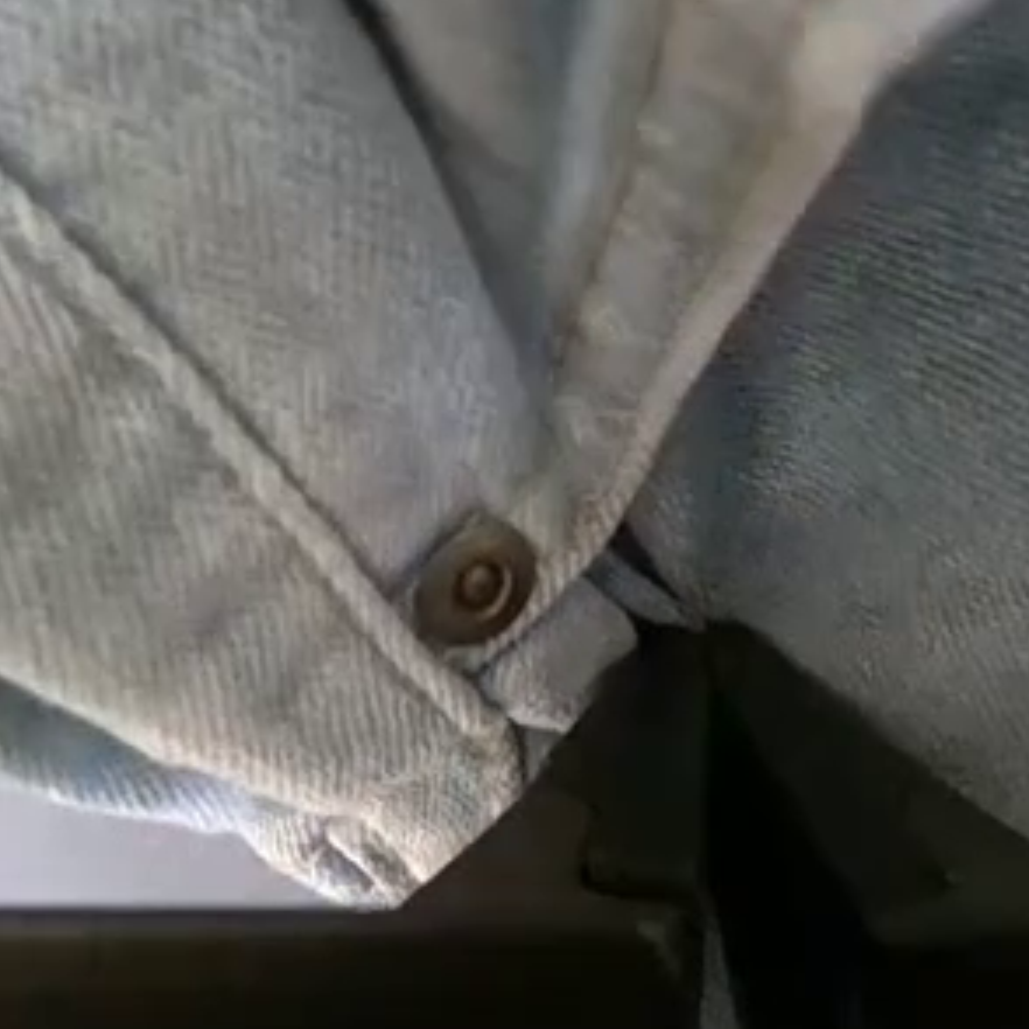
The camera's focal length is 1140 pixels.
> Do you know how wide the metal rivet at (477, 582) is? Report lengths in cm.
1.3cm
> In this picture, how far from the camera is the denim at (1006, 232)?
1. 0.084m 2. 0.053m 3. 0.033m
1
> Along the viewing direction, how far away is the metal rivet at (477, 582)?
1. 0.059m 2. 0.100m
2
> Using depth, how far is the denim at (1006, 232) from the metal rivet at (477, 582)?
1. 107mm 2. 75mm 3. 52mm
3
